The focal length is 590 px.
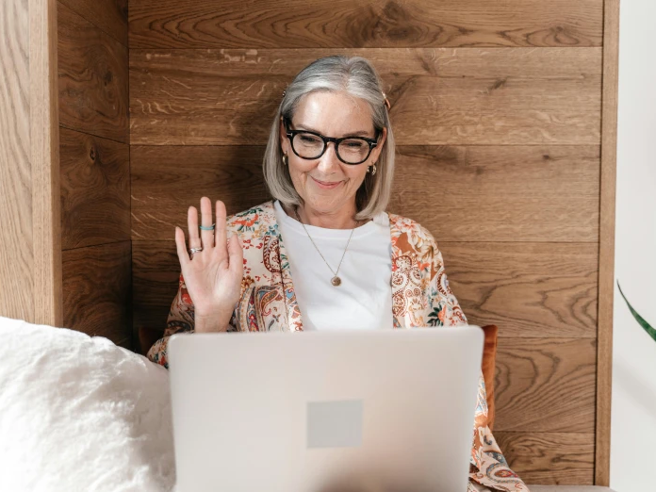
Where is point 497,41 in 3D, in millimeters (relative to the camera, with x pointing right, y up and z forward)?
(467, 564, 1620)

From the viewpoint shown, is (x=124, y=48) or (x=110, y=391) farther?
(x=124, y=48)

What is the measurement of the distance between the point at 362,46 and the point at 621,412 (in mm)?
1340

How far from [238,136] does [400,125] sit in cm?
45

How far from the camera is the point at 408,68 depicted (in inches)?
63.9

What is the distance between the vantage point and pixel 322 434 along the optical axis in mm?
742

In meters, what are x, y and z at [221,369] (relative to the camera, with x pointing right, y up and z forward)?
(-0.13, -0.15, 0.72)

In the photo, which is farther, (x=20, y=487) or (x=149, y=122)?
(x=149, y=122)

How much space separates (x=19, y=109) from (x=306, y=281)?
72 centimetres

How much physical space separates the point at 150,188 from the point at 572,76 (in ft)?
4.01

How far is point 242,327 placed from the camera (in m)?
1.40

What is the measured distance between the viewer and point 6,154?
3.72 feet

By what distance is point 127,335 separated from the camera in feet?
5.44

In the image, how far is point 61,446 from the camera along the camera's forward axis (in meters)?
0.95

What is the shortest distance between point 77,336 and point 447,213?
3.33 feet

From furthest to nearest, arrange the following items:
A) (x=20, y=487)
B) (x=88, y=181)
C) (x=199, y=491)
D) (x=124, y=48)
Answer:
(x=124, y=48), (x=88, y=181), (x=20, y=487), (x=199, y=491)

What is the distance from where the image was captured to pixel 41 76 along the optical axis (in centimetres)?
112

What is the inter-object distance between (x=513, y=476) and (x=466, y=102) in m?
0.98

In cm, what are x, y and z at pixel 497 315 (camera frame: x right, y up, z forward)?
(48, -20, 166)

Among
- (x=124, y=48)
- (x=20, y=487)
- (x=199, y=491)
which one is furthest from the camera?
(x=124, y=48)

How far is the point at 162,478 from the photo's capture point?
3.34ft

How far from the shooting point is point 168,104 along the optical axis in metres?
1.64

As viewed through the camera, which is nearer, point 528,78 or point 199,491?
point 199,491
